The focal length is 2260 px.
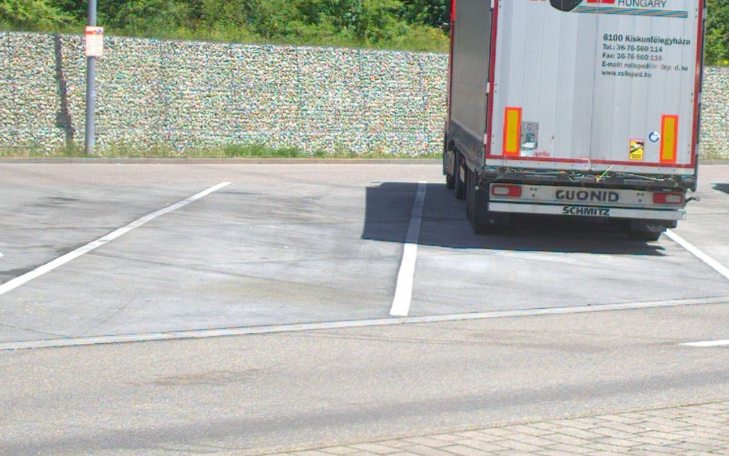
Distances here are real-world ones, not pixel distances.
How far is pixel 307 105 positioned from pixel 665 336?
36.1 meters

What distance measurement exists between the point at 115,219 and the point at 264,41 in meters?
24.1

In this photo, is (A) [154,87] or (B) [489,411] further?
(A) [154,87]

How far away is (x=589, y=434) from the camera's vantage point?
10256 mm

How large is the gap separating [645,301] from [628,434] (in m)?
10.8

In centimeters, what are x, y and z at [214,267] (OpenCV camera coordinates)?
(-151, 39, 2271)

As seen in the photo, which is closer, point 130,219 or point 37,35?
point 130,219

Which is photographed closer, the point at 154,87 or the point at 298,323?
the point at 298,323

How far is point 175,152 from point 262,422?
37329 millimetres

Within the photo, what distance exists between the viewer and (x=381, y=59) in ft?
179

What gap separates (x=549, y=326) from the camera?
59.3 ft

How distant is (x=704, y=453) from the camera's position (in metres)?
9.91

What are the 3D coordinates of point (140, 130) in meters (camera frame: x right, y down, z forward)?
(-4.86, -2.12, 49.45)

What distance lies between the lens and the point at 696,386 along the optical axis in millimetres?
13540

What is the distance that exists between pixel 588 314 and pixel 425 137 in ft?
118

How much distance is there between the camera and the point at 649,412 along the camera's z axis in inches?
430

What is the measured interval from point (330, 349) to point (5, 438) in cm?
509

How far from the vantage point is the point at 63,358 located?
15233 millimetres

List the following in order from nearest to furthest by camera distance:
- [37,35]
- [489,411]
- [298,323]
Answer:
[489,411]
[298,323]
[37,35]

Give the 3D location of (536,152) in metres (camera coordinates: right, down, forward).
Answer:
(2.03, -0.89, 26.67)

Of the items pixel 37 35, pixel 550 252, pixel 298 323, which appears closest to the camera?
pixel 298 323

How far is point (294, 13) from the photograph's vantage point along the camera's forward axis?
55822mm

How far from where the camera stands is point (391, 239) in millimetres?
27478
